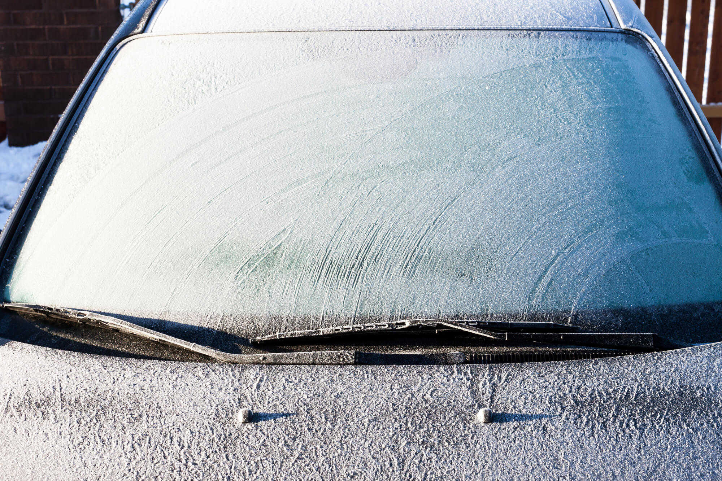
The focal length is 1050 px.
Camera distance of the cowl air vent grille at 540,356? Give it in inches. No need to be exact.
74 in
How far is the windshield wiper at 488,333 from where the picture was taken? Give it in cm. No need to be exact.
189 cm
